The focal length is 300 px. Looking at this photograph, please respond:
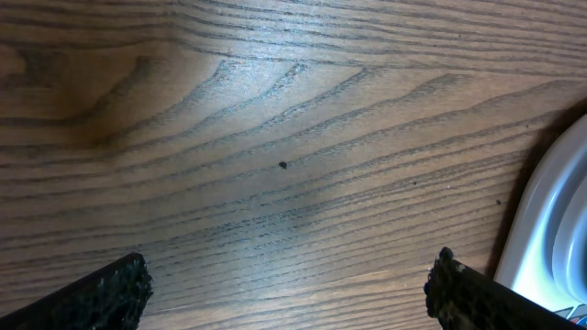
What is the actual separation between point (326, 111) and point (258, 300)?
108 millimetres

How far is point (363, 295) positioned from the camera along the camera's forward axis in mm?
186

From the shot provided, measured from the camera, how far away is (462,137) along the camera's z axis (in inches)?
6.68

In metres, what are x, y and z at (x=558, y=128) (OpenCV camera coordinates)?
(0.171, -0.024, 0.191)

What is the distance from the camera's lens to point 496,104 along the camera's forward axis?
0.555ft

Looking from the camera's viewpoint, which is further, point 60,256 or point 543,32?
point 543,32

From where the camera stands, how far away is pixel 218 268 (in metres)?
0.15

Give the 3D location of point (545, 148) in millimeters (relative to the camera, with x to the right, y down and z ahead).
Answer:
(164, -12, 193)

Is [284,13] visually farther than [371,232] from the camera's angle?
No

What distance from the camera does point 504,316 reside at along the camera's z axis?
0.07 metres

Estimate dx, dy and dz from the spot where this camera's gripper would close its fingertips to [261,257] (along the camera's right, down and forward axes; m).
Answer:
(-0.016, 0.014, 0.059)

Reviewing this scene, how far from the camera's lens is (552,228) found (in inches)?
7.22

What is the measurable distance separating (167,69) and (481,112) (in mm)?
164

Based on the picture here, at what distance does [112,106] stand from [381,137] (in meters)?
0.12

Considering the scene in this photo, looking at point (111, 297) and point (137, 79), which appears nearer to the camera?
point (111, 297)

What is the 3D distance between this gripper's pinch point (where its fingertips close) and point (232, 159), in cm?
6.0

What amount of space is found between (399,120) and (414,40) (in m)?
0.04

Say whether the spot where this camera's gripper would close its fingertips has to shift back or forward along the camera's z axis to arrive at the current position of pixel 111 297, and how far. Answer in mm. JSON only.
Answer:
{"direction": "back", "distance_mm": 18}

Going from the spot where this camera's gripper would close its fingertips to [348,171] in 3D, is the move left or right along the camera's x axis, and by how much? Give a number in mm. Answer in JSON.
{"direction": "right", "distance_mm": 29}

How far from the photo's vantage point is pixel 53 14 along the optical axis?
10.0 centimetres

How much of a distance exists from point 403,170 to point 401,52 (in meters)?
0.06

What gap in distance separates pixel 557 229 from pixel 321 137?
164 millimetres

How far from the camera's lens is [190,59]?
0.382 ft

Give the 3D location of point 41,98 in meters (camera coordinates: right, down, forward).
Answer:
(-0.091, -0.024, 0.106)

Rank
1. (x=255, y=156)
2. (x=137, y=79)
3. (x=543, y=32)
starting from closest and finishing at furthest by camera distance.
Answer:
(x=137, y=79), (x=255, y=156), (x=543, y=32)

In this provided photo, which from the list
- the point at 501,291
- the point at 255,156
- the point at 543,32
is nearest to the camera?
the point at 501,291

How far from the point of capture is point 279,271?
6.34 inches
